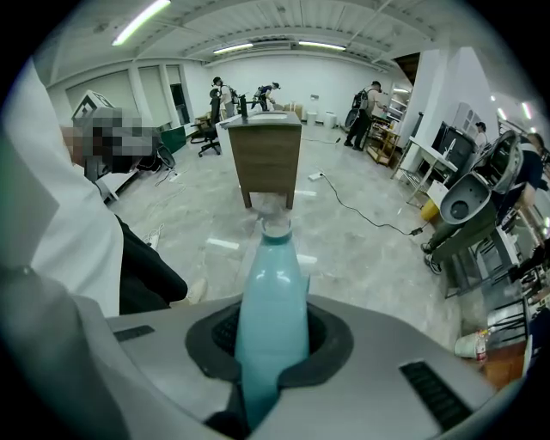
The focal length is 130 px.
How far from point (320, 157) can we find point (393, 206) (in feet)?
4.481

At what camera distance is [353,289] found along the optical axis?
2.582 feet

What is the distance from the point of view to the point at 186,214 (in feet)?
4.071

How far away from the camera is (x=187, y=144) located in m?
2.893

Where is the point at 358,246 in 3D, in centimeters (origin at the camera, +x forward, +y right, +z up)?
(99.4, 71.4, -17.6)

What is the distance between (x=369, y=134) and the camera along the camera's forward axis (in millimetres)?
2221

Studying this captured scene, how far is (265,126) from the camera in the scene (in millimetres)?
678

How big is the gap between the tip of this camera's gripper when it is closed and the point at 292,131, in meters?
0.867

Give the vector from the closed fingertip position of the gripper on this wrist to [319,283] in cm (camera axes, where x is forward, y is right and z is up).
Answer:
(72.3, 31.1, -34.3)

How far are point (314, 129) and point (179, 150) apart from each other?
3901 millimetres

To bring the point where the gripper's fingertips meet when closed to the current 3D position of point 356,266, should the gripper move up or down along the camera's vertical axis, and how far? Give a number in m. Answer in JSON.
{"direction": "down", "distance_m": 0.265}

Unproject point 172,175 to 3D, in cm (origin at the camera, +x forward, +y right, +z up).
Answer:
(180.4, -174.9, 85.1)

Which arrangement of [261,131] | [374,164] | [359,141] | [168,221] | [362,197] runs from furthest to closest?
1. [359,141]
2. [374,164]
3. [362,197]
4. [168,221]
5. [261,131]

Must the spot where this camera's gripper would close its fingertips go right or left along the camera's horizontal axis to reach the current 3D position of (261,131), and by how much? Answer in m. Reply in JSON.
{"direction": "left", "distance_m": 0.076}

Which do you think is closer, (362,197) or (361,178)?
(362,197)

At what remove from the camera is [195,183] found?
5.238 feet

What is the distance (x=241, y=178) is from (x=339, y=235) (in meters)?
0.955

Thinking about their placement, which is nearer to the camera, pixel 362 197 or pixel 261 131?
pixel 261 131

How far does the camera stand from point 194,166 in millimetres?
1944

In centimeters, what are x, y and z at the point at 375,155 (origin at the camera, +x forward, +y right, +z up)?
(207.8, 206.3, 144.2)

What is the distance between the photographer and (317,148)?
232.1 centimetres

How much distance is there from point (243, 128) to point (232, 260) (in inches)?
35.88

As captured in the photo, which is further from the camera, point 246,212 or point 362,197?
point 362,197

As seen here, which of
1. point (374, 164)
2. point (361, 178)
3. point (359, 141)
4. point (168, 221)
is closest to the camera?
point (168, 221)

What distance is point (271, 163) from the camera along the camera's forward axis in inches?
34.99

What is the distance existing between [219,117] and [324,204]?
7.701 feet

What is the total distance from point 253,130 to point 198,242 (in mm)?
970
